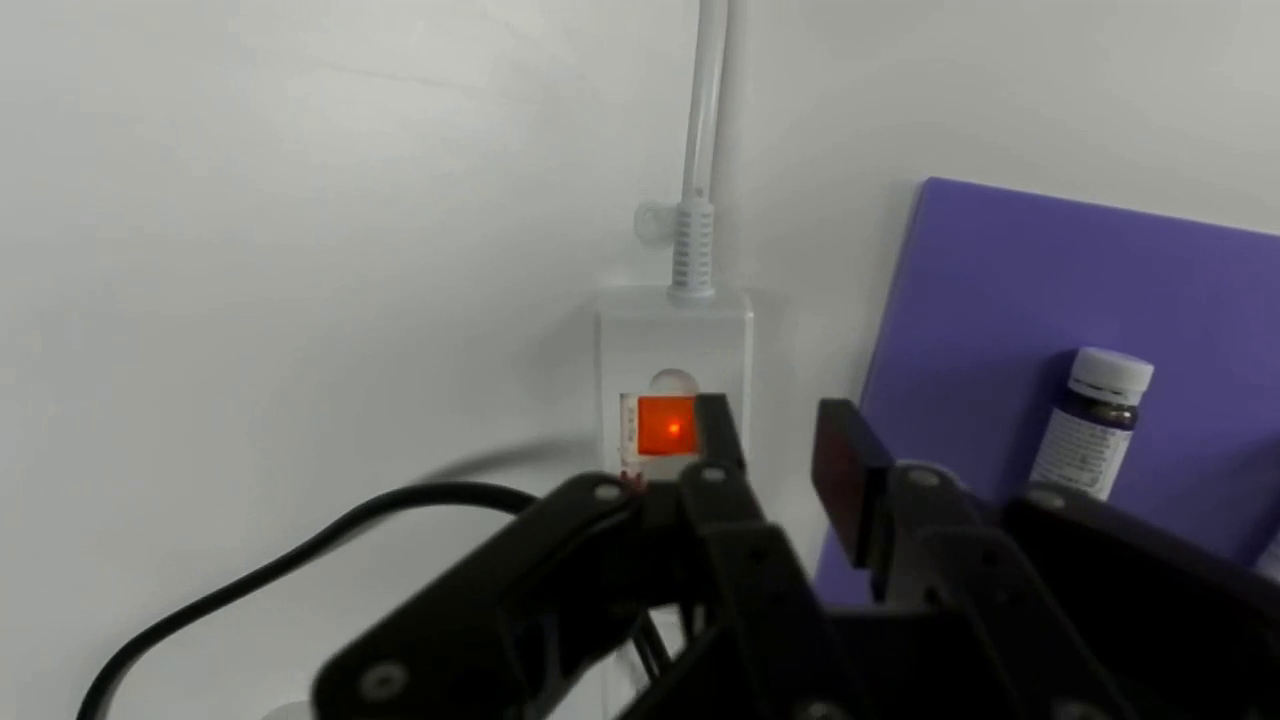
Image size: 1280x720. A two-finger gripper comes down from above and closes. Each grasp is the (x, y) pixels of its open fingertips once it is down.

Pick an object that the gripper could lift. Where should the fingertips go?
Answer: [[1002, 398], [1152, 422]]

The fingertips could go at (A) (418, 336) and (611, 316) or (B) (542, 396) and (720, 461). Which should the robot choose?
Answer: B

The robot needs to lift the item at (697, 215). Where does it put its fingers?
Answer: [[549, 286], [799, 285]]

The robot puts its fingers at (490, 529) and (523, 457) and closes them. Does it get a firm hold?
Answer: Yes

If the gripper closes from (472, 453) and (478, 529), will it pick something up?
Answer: Yes

